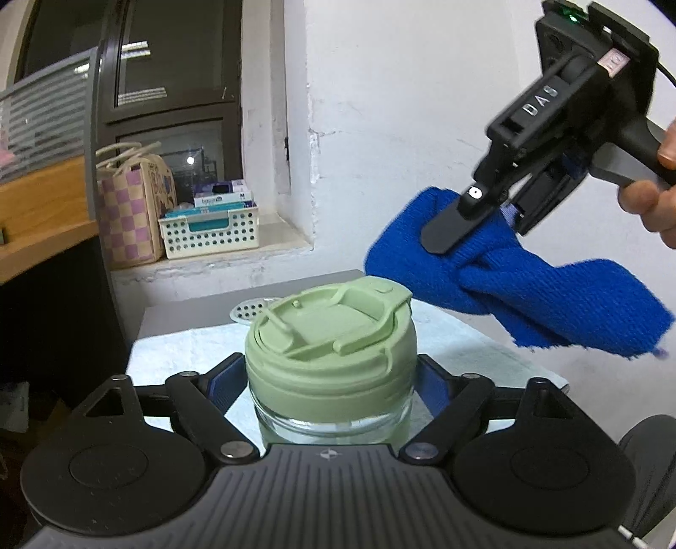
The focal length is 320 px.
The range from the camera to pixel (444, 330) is 0.368 metres.
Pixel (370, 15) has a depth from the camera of 0.489 metres.
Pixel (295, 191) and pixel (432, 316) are 0.495 metres apart.
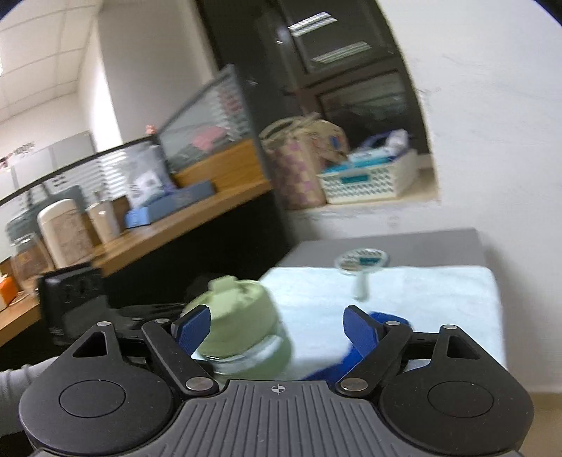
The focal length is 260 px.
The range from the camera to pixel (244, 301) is 0.195 metres.
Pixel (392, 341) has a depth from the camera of 0.080 metres.
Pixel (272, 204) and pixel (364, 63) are 1.066 metres apart.
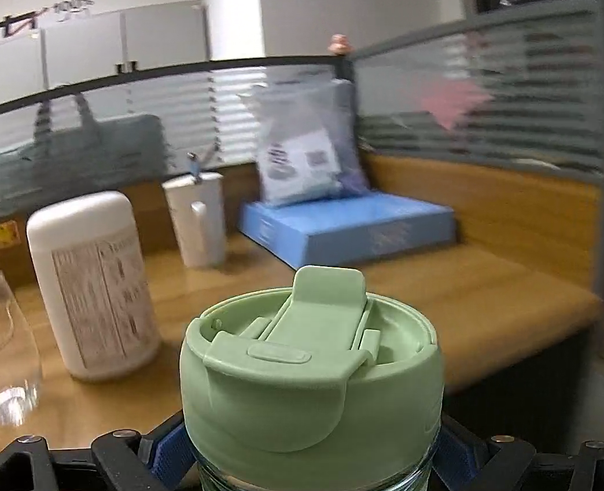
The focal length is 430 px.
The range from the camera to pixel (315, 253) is 0.565 metres.
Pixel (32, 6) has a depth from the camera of 2.032 metres.
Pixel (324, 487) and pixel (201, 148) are 0.796 metres apart.
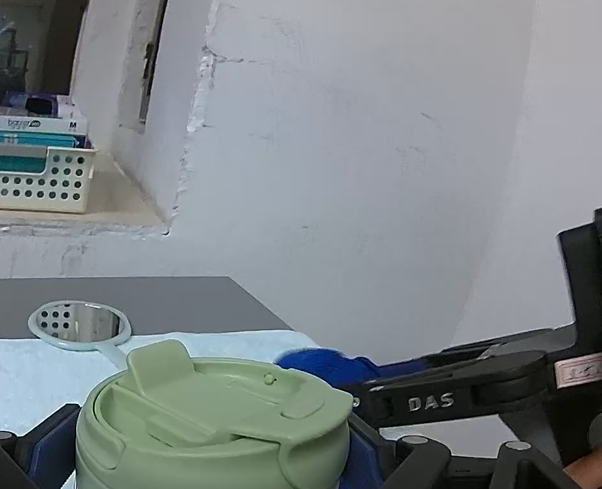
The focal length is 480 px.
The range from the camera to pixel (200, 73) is 0.541 metres.
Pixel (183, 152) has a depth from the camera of 0.566 metres.
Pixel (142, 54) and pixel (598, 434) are 1.252 metres apart.
